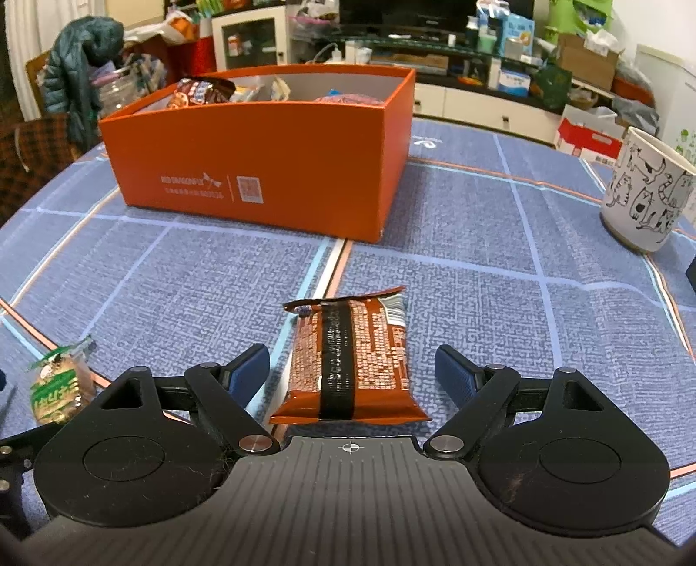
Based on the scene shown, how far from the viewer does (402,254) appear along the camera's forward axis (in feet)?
0.757

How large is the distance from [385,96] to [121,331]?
1.082 feet

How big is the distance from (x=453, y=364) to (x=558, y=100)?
1.455 metres

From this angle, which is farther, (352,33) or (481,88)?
(352,33)

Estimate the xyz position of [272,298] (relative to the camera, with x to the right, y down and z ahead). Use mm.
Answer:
(-53, 16, 201)

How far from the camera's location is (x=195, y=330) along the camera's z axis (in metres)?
0.181

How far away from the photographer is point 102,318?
0.183m

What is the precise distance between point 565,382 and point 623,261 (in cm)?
25.2

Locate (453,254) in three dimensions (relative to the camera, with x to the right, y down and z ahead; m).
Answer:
(0.072, -0.014, 0.231)

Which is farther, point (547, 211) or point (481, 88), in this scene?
point (481, 88)

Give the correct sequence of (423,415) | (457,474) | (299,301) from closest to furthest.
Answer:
(457,474) < (423,415) < (299,301)

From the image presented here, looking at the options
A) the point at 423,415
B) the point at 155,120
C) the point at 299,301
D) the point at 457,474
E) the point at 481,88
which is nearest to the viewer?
the point at 457,474

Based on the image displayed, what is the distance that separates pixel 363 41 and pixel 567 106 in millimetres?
968

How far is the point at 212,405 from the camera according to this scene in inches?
2.77

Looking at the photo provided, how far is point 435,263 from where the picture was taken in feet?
0.737

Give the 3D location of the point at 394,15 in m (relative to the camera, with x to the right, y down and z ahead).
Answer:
(0.197, -1.326, 1.270)

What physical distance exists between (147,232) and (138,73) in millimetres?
1430

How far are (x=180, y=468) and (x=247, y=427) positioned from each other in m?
0.020

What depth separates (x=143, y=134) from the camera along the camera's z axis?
21.2cm

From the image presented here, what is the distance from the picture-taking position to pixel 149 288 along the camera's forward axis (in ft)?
0.675

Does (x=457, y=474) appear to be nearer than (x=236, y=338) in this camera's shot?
Yes

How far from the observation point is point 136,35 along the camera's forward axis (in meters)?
0.984

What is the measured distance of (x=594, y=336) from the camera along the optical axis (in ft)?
0.572
